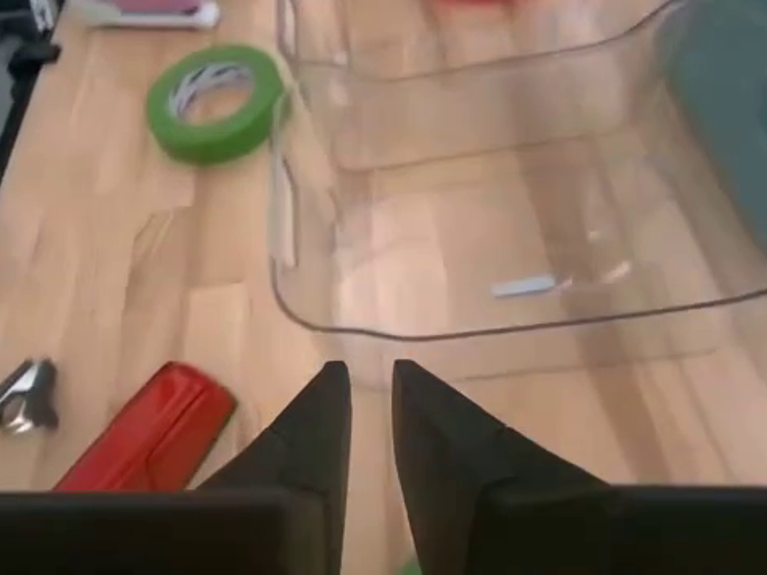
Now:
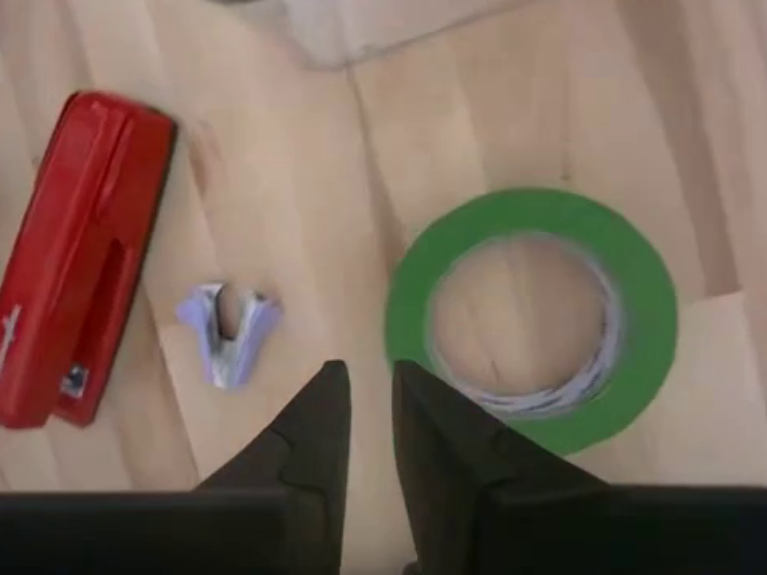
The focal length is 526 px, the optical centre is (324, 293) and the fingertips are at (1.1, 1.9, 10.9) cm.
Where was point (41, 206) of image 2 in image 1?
[109, 439]
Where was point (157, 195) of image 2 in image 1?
[202, 456]
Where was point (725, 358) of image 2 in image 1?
out of view
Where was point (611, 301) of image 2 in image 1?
out of view
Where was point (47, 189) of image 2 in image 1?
[121, 426]
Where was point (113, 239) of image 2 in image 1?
[153, 483]
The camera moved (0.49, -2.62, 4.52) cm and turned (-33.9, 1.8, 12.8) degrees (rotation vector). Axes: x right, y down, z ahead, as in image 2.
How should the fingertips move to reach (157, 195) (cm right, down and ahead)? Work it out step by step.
Same point in image 1: (202, 456)
Lens distortion: small
Corrected for the turn = (202, 456) rotated by (33.9, -1.8, -12.8) degrees = (190, 163)
Shift in x = 190 - 157 = 33 px
Pixels from centre = 190 - 324 = -134 px
Depth = (focal length * move right - pixels from centre * move ahead) / shift = (526 * 0.49 - (-134) * 4.52) / 33 = (257.74 - (-605.68)) / 33 = 863.42 / 33 = 26.2 cm
Right of the camera = (x - centre x) * depth / focal length = (157 - 324) * 26.2 / 526 = -8.3 cm
Down from the camera = (y - centre y) * depth / focal length = (195 - 293) * 26.2 / 526 = -4.9 cm
Offset = (right, down, depth) - fingertips = (-8.3, -4.9, 26.2) - (1.1, 1.9, 10.9) = (-9.4, -6.8, 15.3) cm
Would closing now pinch that exact spot? no
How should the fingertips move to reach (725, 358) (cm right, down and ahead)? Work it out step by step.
Same point in image 1: out of view, so can't triangulate
Depth ~ 23.8 cm
Right of the camera ~ 18.4 cm
Down from the camera ~ 3.0 cm
Offset = (right, down, depth) - fingertips = (18.4, 3.0, 23.8) - (1.1, 1.9, 10.9) = (17.3, 1.1, 12.9) cm
Would closing now pinch that exact spot? no
